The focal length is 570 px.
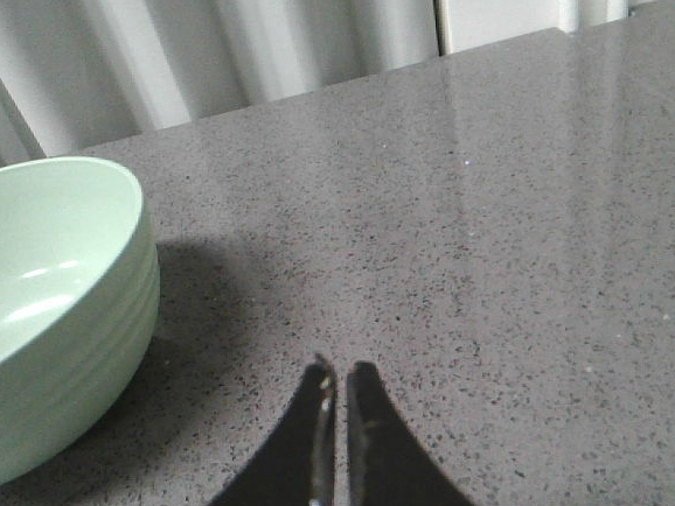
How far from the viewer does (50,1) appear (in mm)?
524

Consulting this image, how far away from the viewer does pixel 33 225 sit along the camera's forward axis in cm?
34.3

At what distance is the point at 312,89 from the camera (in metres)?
0.592

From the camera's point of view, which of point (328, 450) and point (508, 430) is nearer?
point (328, 450)

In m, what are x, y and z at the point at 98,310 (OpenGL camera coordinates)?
(-0.093, -0.022, -0.223)

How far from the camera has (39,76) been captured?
1.816 feet

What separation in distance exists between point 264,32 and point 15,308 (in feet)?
1.145

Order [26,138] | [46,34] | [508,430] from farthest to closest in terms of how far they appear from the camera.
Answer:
1. [26,138]
2. [46,34]
3. [508,430]

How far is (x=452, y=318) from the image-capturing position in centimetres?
29.7

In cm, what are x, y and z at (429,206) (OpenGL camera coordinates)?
(6.1, 3.1, -38.2)

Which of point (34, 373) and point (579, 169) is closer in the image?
point (34, 373)

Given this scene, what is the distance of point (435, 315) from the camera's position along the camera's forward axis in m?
0.302

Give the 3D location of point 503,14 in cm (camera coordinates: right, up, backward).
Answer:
(16.3, 23.4, -56.2)

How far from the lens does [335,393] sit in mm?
98

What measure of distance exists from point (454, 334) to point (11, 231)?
10.42 inches

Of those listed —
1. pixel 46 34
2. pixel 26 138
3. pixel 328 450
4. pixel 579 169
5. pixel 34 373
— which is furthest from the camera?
pixel 26 138

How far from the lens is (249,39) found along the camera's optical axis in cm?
56.6

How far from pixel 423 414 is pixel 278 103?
41.5cm

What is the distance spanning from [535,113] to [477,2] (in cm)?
16.9

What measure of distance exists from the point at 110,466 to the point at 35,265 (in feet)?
0.476

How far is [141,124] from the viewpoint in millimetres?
607

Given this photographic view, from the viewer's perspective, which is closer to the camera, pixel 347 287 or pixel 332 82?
pixel 347 287

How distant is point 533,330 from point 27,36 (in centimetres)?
51.7
